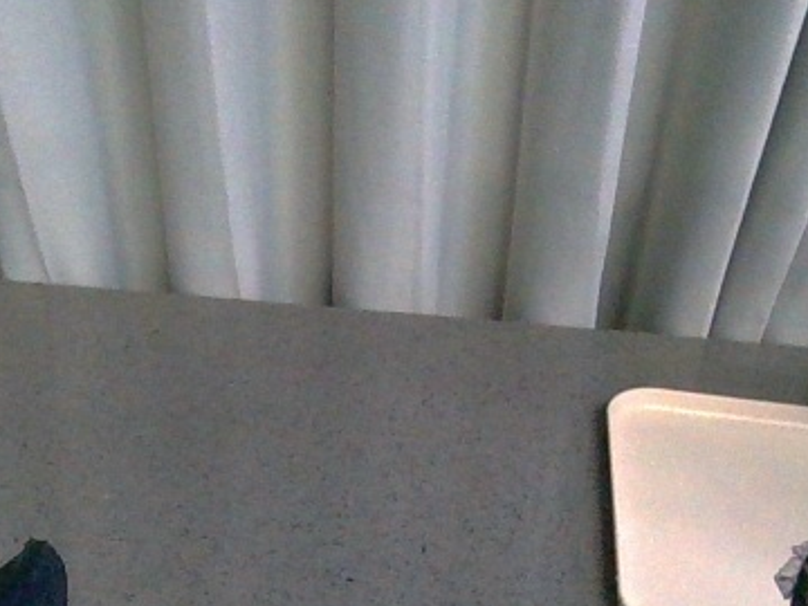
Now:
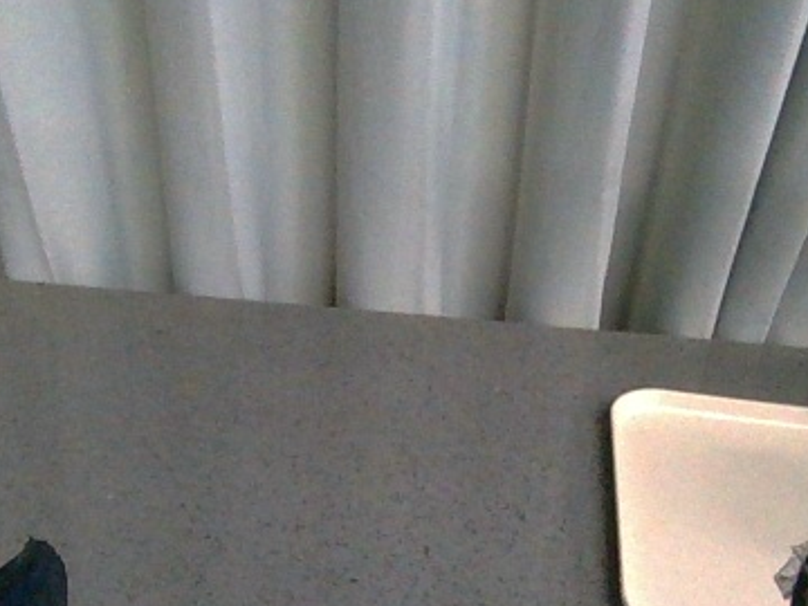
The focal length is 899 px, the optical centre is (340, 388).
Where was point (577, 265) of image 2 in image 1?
[574, 265]
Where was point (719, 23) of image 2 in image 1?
[715, 22]
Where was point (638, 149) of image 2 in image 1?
[634, 148]
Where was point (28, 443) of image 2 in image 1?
[24, 443]
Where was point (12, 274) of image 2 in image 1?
[9, 275]
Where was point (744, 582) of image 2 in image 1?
[743, 582]
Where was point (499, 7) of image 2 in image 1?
[495, 7]
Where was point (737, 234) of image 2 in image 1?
[733, 233]
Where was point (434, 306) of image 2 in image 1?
[431, 305]
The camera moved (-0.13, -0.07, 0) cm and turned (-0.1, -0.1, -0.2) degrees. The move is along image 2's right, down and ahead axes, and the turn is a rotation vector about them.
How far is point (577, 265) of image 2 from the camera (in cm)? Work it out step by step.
Match in image 1: (574, 265)
Lens distortion: small
With the camera's turn undone = (574, 265) rotated by (0.1, 0.1, 0.2) degrees = (576, 264)
Parallax in x = 576 - 577 = -1 px, too small to triangulate
Estimated depth ≈ 64.3 cm
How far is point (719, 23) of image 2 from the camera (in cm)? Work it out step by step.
Match in image 1: (715, 22)
Lens distortion: small
With the camera's turn undone = (715, 22) rotated by (0.1, 0.1, 0.2) degrees = (718, 21)
Parallax in y = 21 - 23 = -2 px, too small to triangulate
Estimated depth ≈ 55.9 cm
